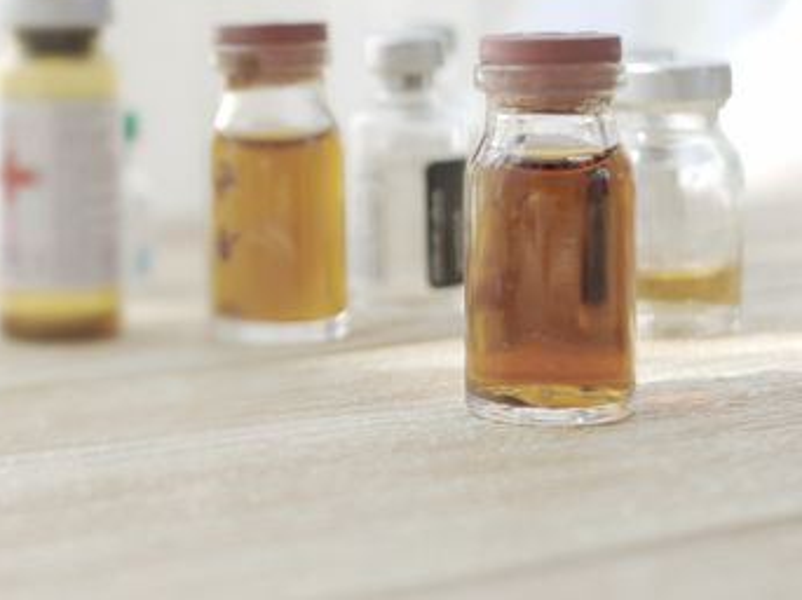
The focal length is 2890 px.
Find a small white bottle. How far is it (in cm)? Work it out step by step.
Pixel: (406, 181)
Edge pixels: (406, 305), (409, 31)
Apparent size = √((409 − 406)² + (305 − 31)²) = 274 px
True size ≈ 5.2 cm
Distance from the camera = focal length × true size / apparent size = 2890 × 5.2 / 274 = 54.8 cm
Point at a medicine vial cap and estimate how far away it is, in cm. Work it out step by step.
Pixel: (549, 64)
Edge pixels: (479, 64), (617, 64)
Apparent size = 617 − 479 = 138 px
True size ≈ 2.0 cm
Distance from the camera = focal length × true size / apparent size = 2890 × 2.0 / 138 = 41.9 cm
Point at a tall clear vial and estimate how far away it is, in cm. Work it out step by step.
Pixel: (552, 235)
Edge pixels: (552, 33), (552, 423)
Apparent size = 423 − 33 = 390 px
True size ≈ 5.8 cm
Distance from the camera = focal length × true size / apparent size = 2890 × 5.8 / 390 = 43.0 cm
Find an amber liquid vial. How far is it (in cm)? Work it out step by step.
Pixel: (275, 191)
Edge pixels: (273, 24), (280, 341)
Apparent size = √((280 − 273)² + (341 − 24)²) = 317 px
True size ≈ 5.7 cm
Distance from the camera = focal length × true size / apparent size = 2890 × 5.7 / 317 = 52.0 cm
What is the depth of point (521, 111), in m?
0.435
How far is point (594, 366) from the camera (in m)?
0.434
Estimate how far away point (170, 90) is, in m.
0.694
